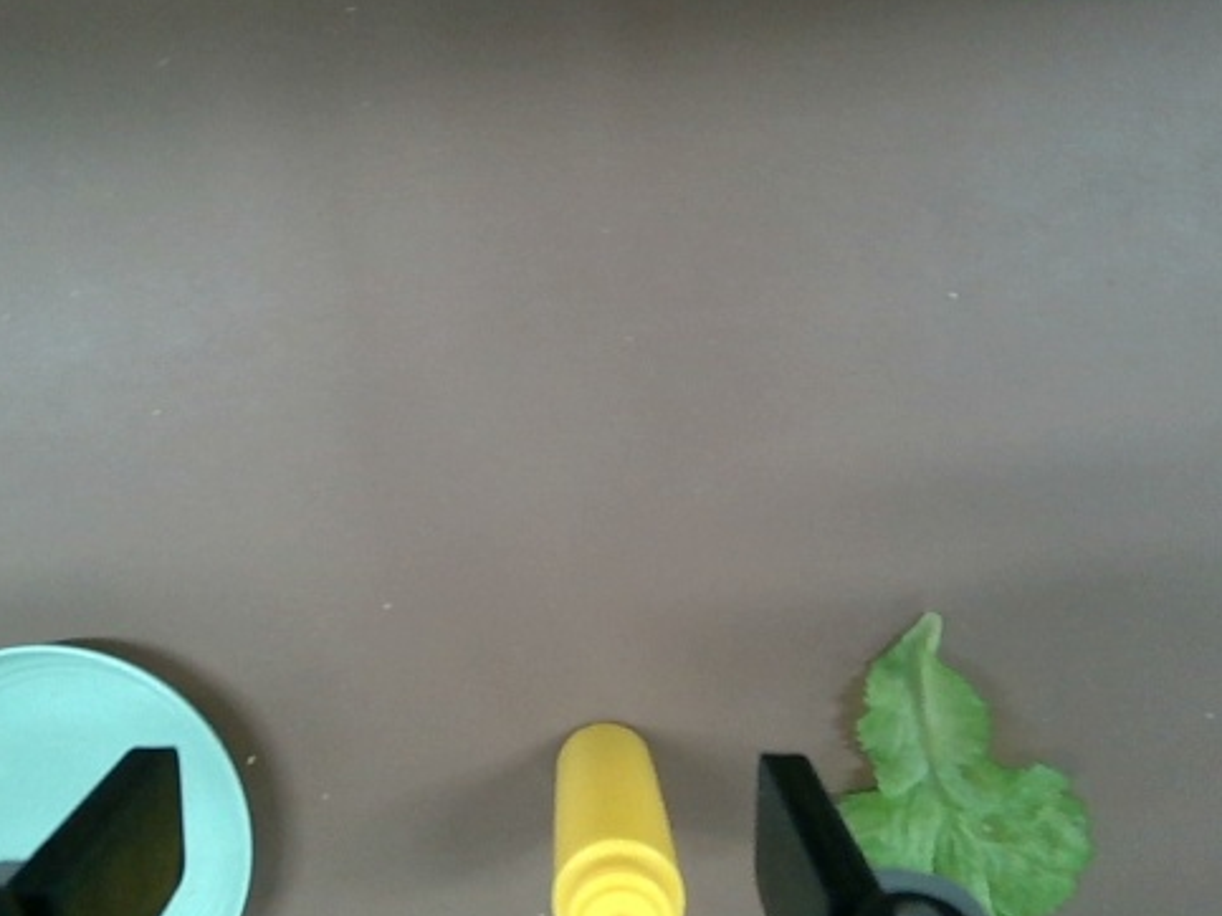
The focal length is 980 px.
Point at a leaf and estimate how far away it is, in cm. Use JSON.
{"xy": [977, 821], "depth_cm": 47.2}
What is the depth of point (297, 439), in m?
0.488
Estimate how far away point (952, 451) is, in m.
0.479
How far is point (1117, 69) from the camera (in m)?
0.469
